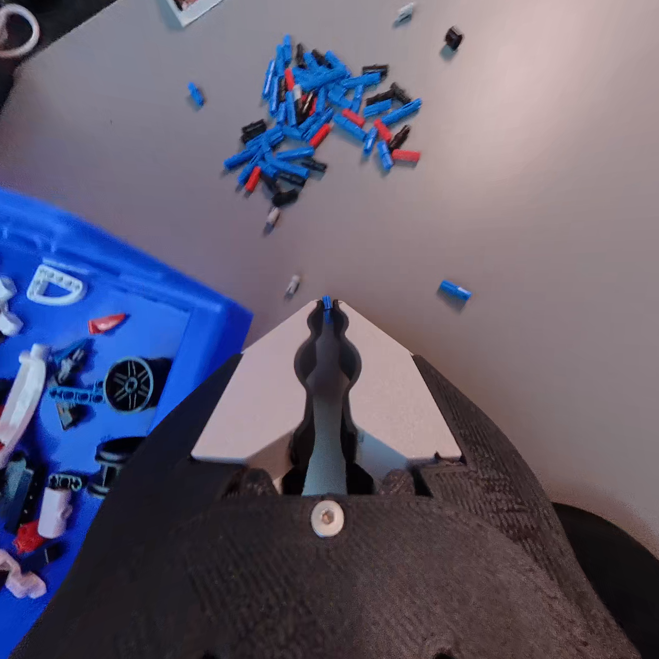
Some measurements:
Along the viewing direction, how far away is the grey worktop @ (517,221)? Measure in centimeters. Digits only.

14.7

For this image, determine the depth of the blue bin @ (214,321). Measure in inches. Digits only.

4.4

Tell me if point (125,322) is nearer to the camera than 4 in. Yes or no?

No.

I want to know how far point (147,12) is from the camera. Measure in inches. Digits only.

8.2

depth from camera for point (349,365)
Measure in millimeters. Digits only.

106

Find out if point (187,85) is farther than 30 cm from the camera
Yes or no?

No.

